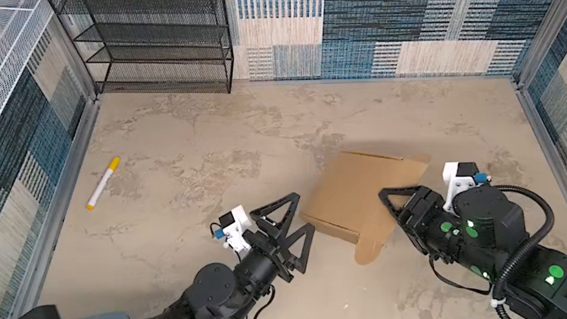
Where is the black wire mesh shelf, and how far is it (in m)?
(142, 24), 1.126 m
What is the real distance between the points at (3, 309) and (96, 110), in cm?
51.2
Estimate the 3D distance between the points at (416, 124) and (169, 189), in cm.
62.5
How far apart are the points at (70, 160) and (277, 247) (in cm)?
72.4
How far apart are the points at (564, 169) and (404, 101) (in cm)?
41.9
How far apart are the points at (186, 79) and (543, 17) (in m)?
0.95
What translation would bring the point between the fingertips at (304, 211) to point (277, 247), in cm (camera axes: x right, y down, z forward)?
-4.1, 3.6, -8.6
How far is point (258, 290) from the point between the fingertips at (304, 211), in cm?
14.6
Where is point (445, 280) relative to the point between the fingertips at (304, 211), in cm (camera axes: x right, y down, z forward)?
19.1, 7.2, -12.2
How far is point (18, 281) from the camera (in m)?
0.93
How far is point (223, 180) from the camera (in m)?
1.04
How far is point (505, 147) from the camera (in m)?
1.11
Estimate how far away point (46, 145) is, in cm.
104.6
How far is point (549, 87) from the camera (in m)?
1.18
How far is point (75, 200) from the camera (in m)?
1.00
